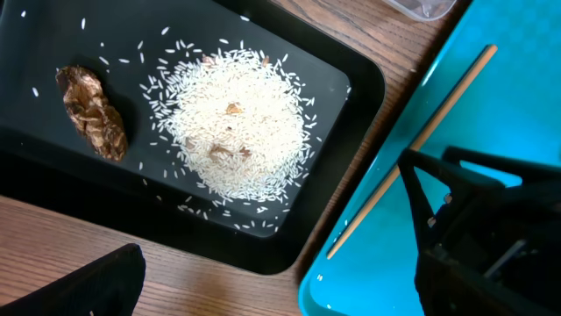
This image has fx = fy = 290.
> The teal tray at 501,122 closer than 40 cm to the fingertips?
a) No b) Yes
b
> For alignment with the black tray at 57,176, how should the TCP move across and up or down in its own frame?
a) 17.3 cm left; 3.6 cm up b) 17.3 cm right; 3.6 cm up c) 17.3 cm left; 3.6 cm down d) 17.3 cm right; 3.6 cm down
c
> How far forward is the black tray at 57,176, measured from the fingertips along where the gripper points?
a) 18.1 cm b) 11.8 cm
b
